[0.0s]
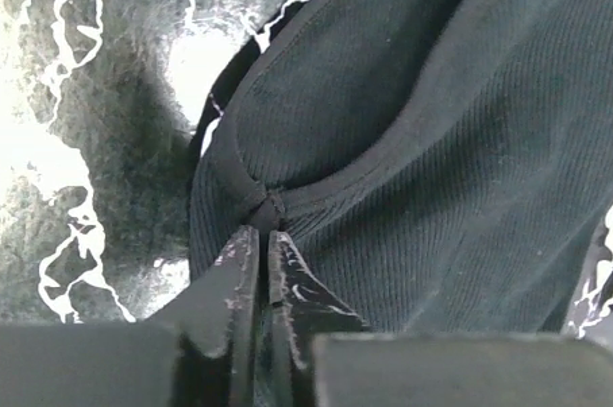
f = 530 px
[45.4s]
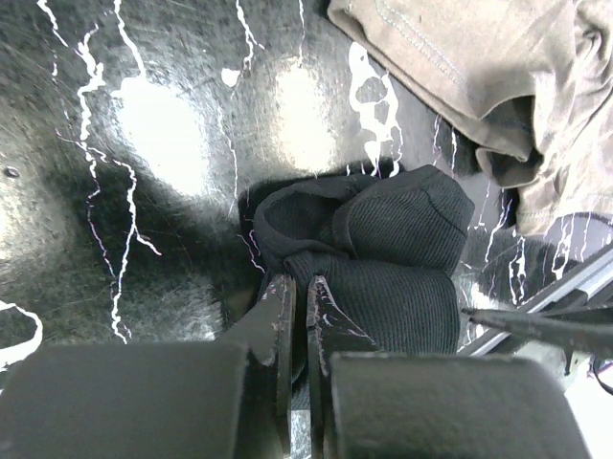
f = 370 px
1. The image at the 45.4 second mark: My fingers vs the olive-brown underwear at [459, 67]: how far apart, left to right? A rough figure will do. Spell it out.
Right seven centimetres.
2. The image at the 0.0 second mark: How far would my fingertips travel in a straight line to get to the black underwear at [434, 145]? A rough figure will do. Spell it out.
Six centimetres.
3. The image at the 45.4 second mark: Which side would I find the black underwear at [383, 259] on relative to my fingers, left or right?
Right.
